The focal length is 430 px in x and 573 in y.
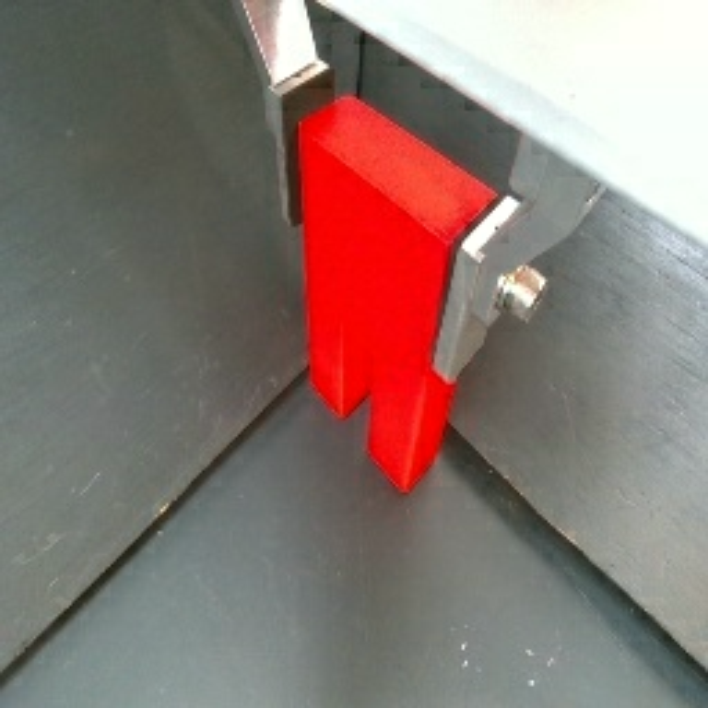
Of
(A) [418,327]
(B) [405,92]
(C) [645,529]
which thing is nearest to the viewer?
(A) [418,327]

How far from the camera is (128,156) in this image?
0.535 ft

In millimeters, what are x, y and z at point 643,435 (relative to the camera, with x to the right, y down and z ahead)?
(112, 22, 162)

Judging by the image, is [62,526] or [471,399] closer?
[62,526]

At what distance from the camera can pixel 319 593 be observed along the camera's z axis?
0.17 meters

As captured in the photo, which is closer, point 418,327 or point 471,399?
point 418,327

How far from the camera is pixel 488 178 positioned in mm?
194

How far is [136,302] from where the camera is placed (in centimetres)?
16.5

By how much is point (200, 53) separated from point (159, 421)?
0.12m

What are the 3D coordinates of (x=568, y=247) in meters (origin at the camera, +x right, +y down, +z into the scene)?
(0.092, -0.034, 0.177)

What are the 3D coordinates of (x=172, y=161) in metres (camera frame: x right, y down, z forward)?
(-0.069, -0.059, 0.172)

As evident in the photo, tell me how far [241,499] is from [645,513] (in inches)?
6.24

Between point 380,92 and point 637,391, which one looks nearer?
point 637,391

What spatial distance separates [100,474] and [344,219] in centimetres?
11.3

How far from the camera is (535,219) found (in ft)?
0.31

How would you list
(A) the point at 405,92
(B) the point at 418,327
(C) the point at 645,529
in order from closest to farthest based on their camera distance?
(B) the point at 418,327, (C) the point at 645,529, (A) the point at 405,92

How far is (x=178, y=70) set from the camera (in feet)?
0.57

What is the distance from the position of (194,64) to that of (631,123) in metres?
0.17

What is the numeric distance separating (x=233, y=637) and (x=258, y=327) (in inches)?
3.72

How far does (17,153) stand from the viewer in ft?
0.47

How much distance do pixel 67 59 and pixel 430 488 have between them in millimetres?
187

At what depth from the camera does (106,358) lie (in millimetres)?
160

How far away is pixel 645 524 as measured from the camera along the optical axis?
0.525 ft
